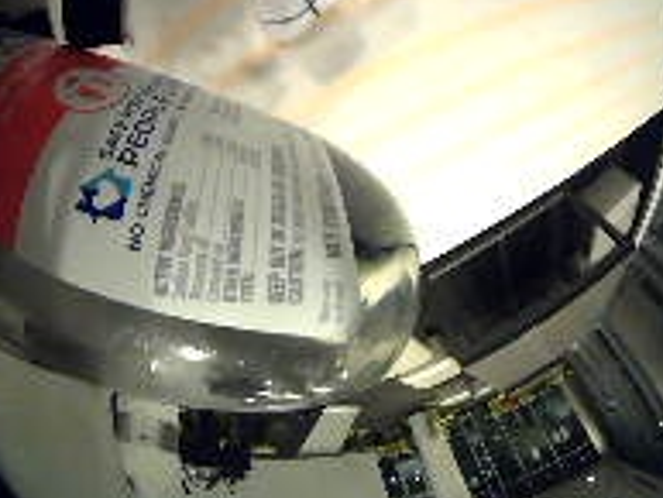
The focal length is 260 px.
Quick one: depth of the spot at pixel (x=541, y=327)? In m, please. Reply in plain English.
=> About 0.924m.
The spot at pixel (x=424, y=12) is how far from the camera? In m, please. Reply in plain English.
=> Somewhere near 0.161m.
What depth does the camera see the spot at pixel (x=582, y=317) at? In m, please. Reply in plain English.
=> Estimated at 1.049m.
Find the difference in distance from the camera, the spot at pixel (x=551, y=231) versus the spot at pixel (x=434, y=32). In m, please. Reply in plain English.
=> I'd say 1.047m.
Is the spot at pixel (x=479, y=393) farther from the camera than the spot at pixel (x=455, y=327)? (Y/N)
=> Y
